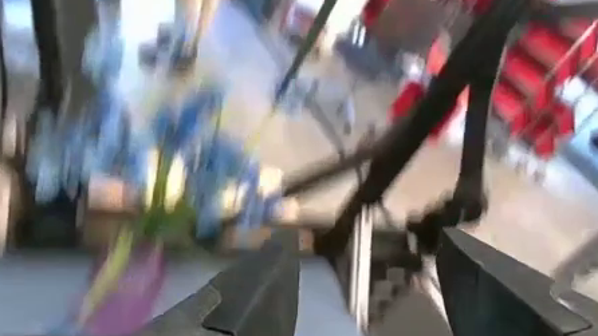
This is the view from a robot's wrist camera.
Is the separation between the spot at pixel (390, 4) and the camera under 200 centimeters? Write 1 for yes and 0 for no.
0
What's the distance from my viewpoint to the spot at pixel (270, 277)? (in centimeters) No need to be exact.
8 centimeters.
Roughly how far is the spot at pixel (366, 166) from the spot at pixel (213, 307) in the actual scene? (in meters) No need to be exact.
0.50 meters.
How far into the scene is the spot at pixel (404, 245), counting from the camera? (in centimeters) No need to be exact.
78 centimeters.
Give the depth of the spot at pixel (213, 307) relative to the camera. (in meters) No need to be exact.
0.07 meters.
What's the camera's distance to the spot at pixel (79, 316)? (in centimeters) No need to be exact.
42 centimeters.
